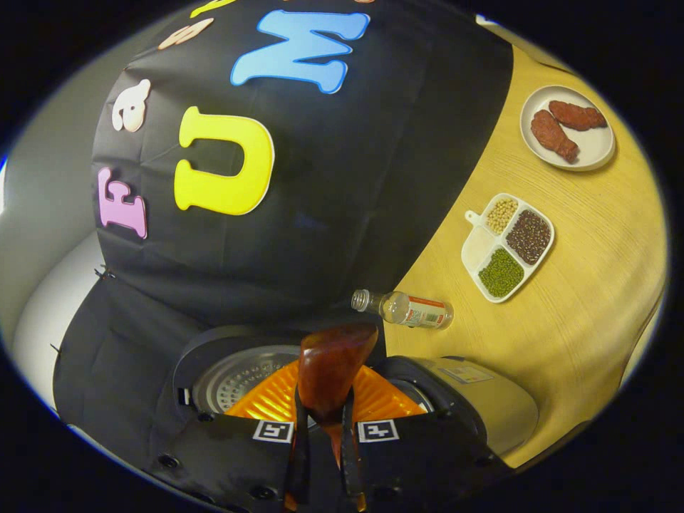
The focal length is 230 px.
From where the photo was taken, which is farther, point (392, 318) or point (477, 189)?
point (477, 189)

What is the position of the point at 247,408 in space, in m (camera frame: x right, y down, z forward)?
(-0.037, 0.071, 0.068)

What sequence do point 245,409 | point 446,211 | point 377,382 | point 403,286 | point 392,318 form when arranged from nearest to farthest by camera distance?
point 245,409 → point 377,382 → point 392,318 → point 446,211 → point 403,286

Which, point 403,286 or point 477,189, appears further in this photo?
point 403,286

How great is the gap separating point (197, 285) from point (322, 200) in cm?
49.4

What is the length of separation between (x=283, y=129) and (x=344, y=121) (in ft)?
0.425

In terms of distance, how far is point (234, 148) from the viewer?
417mm

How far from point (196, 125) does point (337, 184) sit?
39.1 cm

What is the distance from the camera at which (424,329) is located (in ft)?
1.509

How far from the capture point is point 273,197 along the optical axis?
18.96 inches

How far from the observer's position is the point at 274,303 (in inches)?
25.09

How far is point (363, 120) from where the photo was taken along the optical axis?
0.393 m

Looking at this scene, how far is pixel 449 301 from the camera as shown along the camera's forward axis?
411 mm

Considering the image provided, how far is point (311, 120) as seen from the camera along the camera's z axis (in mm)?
392

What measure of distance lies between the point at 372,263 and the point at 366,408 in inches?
20.36

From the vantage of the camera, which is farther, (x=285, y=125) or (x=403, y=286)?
(x=403, y=286)

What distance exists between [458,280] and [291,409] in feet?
1.378

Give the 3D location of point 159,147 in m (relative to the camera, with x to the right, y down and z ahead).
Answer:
(-0.479, -0.341, 0.391)

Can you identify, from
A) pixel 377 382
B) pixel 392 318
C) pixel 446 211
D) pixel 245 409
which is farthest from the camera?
pixel 446 211

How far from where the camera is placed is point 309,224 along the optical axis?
520 mm

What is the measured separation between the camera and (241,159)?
1.417 ft

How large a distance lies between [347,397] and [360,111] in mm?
508

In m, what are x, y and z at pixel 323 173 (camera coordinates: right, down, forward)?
(-0.036, -0.202, 0.459)
